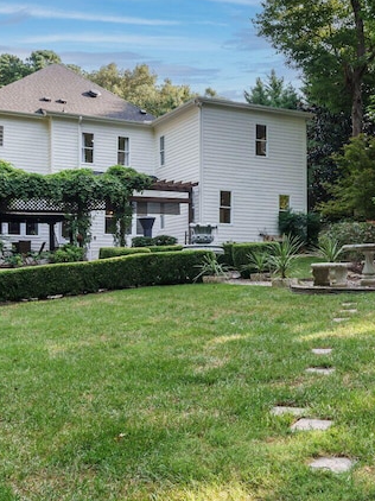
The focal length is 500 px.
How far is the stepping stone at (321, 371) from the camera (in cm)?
354.3
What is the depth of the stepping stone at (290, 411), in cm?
275.1
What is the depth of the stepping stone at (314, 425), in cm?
252.0
